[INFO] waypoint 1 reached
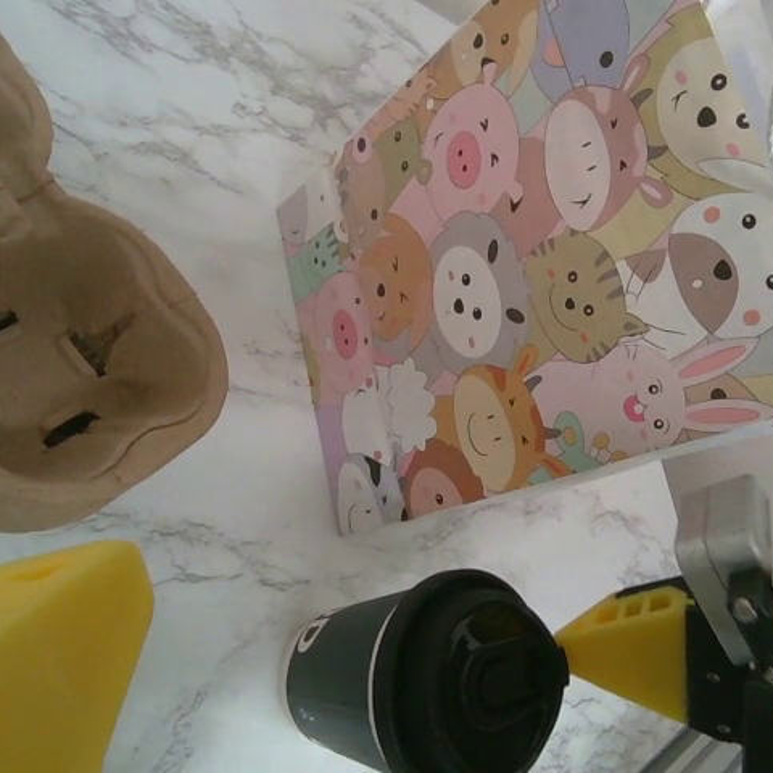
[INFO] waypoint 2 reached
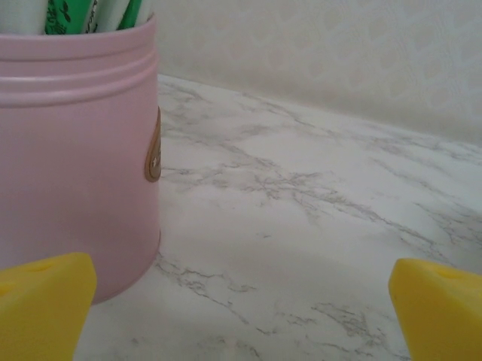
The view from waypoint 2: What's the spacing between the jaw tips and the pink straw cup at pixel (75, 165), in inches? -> 3
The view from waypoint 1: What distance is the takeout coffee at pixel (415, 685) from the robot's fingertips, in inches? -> 6
